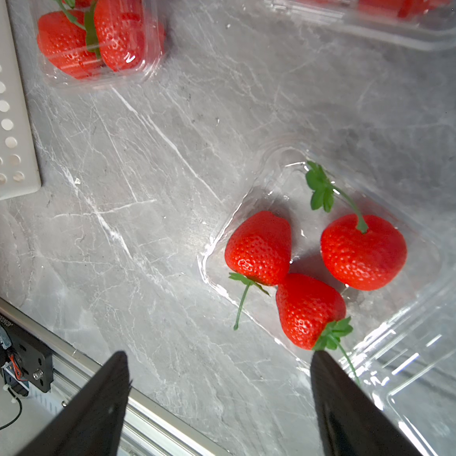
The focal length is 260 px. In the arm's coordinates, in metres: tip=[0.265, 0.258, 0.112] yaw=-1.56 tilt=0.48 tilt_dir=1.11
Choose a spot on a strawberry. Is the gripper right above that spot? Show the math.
Strawberry: at (365, 259)
Where the gripper would land: (271, 279)
Error right in the image ≈ 0.046 m
Error up in the image ≈ 0.022 m
Image right, in the arm's axes = (cos(yaw), sin(yaw)) = (cos(-1.56), sin(-1.56)) = (0.011, -1.000)
Image up, in the arm's axes = (-sin(yaw), cos(yaw)) = (1.000, 0.011)
Move = error right × image right + error up × image up = 0.046 × (0.011, -1.000) + 0.022 × (1.000, 0.011) = (0.023, -0.046) m
Goal = tip + move = (0.265, 0.258) + (0.023, -0.046) = (0.288, 0.212) m
Length of the move = √(0.023² + (-0.046)²) = 0.051 m
Lined up (within 0.02 m)? 0.051 ≥ 0.02, so no
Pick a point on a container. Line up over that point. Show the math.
Container: at (106, 50)
Where the gripper would land: (271, 279)
Error right in the image ≈ -0.104 m
Error up in the image ≈ 0.122 m
Image right, in the arm's axes = (cos(yaw), sin(yaw)) = (cos(-1.56), sin(-1.56)) = (0.011, -1.000)
Image up, in the arm's axes = (-sin(yaw), cos(yaw)) = (1.000, 0.011)
Move = error right × image right + error up × image up = -0.104 × (0.011, -1.000) + 0.122 × (1.000, 0.011) = (0.121, 0.105) m
Goal = tip + move = (0.265, 0.258) + (0.121, 0.105) = (0.386, 0.363) m
Length of the move = √(0.121² + 0.105²) = 0.160 m
Lined up to begin with (within 0.02 m)? 0.160 ≥ 0.02, so no
